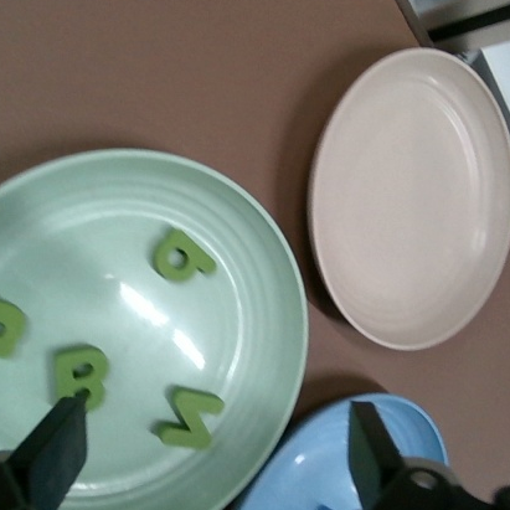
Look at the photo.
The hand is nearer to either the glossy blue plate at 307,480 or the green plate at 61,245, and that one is the green plate.
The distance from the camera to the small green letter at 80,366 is twenty-three centimetres.
